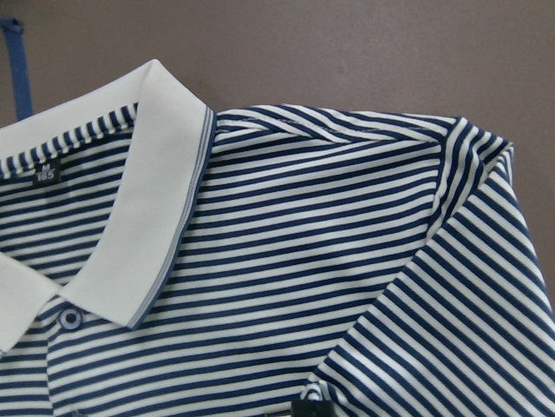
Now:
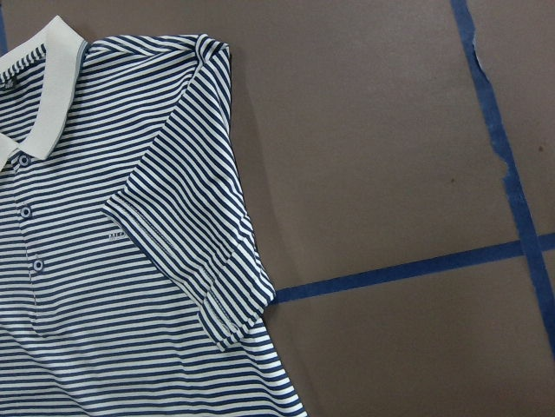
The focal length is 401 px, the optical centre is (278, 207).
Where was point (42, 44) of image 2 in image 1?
[123, 108]
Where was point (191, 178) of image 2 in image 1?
[461, 378]
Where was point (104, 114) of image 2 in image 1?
[253, 238]
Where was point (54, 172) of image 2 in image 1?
[137, 342]
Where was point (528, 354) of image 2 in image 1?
out of view
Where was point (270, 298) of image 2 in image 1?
out of view
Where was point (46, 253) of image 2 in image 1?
out of view
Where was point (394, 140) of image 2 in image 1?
out of view
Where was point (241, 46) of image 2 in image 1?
[513, 141]
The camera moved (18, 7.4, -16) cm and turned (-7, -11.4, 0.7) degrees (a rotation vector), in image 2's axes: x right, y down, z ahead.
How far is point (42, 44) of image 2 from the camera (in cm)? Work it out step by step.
In image 1: (123, 108)
Lens distortion: small
With the camera's turn undone = (123, 108) rotated by (7, 11.4, -0.7) degrees = (204, 63)
Disparity in x = 204 - 42 = 162 px
Pixels from centre = 204 - 278 = -74 px
Depth = (focal length * move right - pixels from centre * move ahead) / disparity = (401 * 18 - (-74) * (-16)) / 162 = (7218 - 1184) / 162 = 6034 / 162 = 37.2 cm
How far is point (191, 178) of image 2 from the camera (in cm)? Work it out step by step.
In image 1: (461, 378)
Lens distortion: small
With the camera's turn undone = (461, 378) rotated by (7, 11.4, -0.7) degrees = (559, 336)
Disparity in x = 559 - 191 = 368 px
Pixels from centre = 559 - 278 = 281 px
Depth = (focal length * move right - pixels from centre * move ahead) / disparity = (401 * 18 - 281 * (-16)) / 368 = (7218 - (-4496)) / 368 = 11714 / 368 = 31.8 cm
